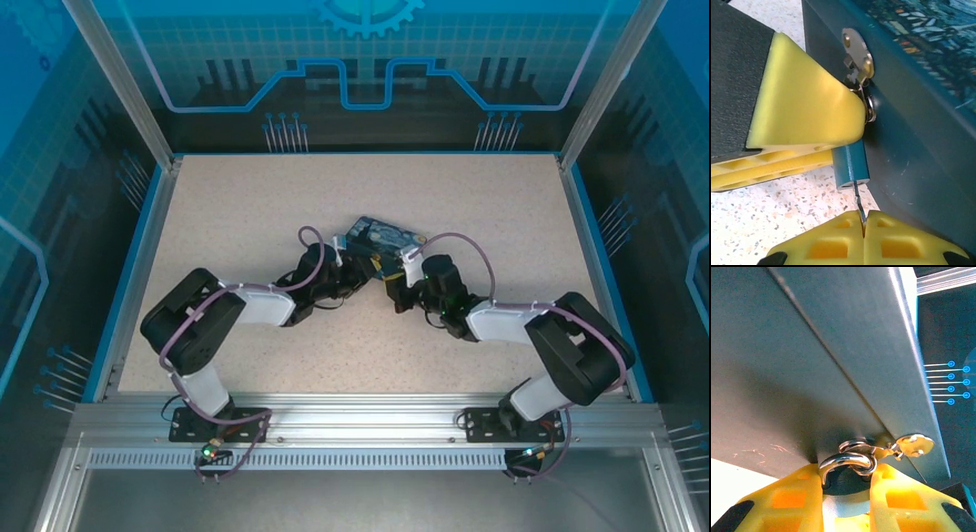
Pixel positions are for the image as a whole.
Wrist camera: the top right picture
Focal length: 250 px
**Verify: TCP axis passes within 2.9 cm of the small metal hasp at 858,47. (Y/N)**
N

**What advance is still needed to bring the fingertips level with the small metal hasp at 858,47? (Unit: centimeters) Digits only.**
1.7

